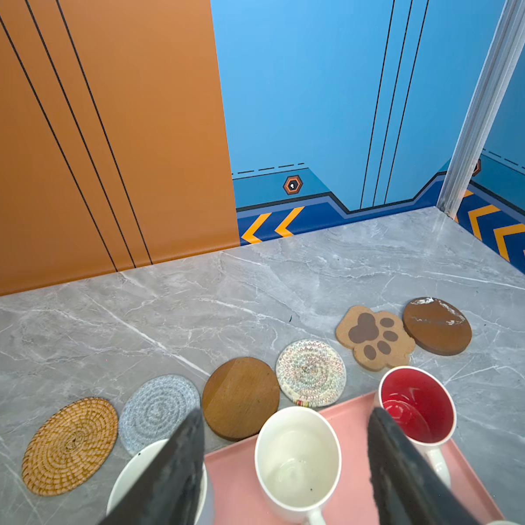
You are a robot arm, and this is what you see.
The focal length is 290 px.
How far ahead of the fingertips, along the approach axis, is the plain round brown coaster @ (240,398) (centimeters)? Moving straight along its axis, the tool tip reaches the level of the plain round brown coaster @ (240,398) after 22.5 centimeters.
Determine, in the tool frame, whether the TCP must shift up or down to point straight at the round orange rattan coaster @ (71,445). For pointing at the round orange rattan coaster @ (71,445), the required vertical shift in the gripper frame is down.
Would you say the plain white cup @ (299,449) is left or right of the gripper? Relative to the end effector, the plain white cup @ (299,449) falls on the right.
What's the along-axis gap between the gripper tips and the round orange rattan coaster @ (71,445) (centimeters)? The gripper's remaining advance to be level with the round orange rattan coaster @ (71,445) is 17.8 centimeters.
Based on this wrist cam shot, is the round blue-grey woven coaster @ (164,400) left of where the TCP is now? Yep
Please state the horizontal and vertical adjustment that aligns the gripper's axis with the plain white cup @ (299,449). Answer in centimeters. The alignment correction needed for the plain white cup @ (299,449) in the gripper frame is 1.6 centimeters to the right and 24.7 centimeters down.
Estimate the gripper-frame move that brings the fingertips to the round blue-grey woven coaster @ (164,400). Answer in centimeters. The fingertips will meet the round blue-grey woven coaster @ (164,400) after a gripper-frame move of 17.0 centimeters to the left, 26.7 centimeters down and 22.9 centimeters forward.
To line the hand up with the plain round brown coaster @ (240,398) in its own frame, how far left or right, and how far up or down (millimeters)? The in-plane displacement from the gripper axis to the plain round brown coaster @ (240,398) amounts to 61 millimeters to the left and 261 millimeters down.
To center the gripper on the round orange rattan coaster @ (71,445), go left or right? From the hand's current position, the round orange rattan coaster @ (71,445) is to the left.
